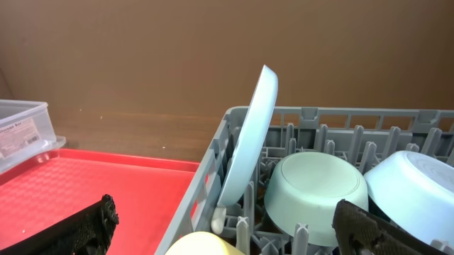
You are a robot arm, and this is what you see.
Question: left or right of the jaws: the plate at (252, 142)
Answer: Right.

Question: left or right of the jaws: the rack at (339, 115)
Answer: Right.

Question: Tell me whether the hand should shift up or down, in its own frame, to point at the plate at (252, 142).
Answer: Down.

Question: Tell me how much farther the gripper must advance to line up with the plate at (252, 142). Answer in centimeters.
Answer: 10.8 centimeters.

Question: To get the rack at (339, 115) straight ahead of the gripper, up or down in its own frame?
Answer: Down.

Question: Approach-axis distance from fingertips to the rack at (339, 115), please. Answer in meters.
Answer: 0.312 meters.

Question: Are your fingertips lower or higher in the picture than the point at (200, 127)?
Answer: Lower.

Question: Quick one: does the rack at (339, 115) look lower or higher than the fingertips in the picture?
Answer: Higher.

